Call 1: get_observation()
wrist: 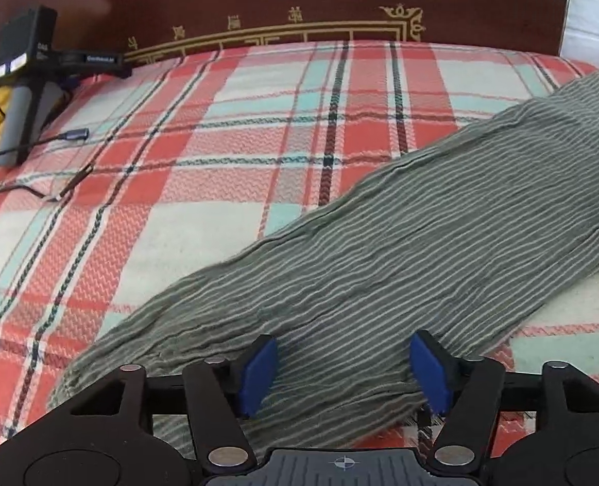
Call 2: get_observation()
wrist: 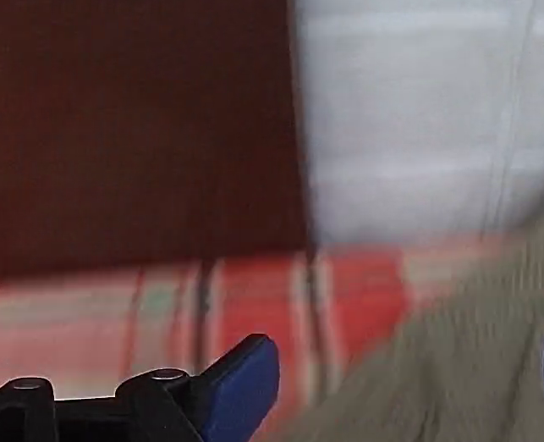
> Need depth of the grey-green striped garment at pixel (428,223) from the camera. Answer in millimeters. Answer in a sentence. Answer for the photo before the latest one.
From where the picture was taken, the grey-green striped garment at pixel (428,223) is about 194 mm away.
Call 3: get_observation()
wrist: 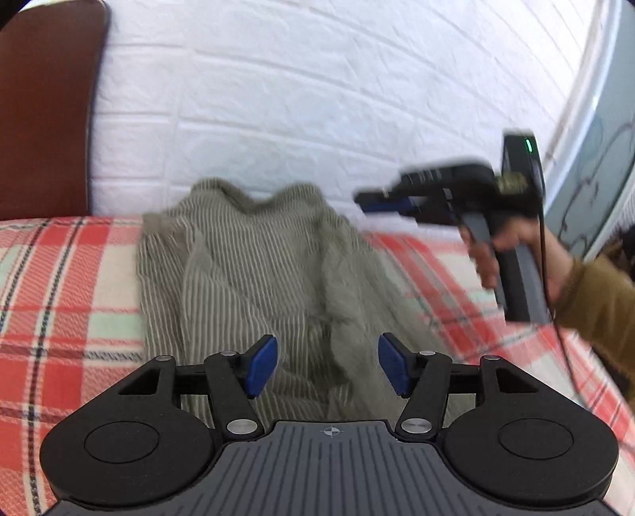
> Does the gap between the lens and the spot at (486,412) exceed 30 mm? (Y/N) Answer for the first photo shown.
Y.
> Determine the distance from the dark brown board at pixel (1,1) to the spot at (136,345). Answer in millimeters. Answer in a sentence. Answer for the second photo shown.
distance from the dark brown board at pixel (1,1) to the spot at (136,345) is roughly 155 mm
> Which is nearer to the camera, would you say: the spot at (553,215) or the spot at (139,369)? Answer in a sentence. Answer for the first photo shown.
In the depth comparison of the spot at (553,215) and the spot at (139,369), the closer one is the spot at (139,369).
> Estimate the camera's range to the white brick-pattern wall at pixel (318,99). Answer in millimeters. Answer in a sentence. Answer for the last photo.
Along the camera's viewing axis, the white brick-pattern wall at pixel (318,99) is 303 mm out.
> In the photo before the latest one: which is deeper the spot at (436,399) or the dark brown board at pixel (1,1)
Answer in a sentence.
Between the spot at (436,399) and the dark brown board at pixel (1,1), the one lying at greater depth is the dark brown board at pixel (1,1).
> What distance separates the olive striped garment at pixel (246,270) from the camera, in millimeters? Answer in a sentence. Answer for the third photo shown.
The camera is separated from the olive striped garment at pixel (246,270) by 247 mm.
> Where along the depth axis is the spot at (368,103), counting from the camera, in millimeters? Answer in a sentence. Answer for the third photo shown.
From the lens, the spot at (368,103) is about 326 mm away.
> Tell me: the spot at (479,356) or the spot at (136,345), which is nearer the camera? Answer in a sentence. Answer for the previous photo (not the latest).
Of the spot at (479,356) and the spot at (136,345), nearest the camera position is the spot at (479,356).
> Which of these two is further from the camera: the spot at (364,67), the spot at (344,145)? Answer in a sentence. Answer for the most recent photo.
Looking at the spot at (364,67) and the spot at (344,145), the one further back is the spot at (344,145).
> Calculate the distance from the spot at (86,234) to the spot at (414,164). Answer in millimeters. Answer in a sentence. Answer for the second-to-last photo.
Going straight from the spot at (86,234) to the spot at (414,164) covers 174 mm.
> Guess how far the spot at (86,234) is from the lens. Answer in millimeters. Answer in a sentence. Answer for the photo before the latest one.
The spot at (86,234) is at a depth of 321 mm.
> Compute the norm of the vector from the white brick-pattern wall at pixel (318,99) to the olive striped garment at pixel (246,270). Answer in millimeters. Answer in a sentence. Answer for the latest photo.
A straight line from the white brick-pattern wall at pixel (318,99) to the olive striped garment at pixel (246,270) would be 211 mm long.
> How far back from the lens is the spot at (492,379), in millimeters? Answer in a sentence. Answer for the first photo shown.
The z-distance from the camera to the spot at (492,379) is 82 mm.
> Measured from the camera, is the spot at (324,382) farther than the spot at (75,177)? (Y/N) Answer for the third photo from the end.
N.
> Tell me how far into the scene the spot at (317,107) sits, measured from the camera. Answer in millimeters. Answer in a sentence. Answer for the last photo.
The spot at (317,107) has a depth from the camera of 309 mm.
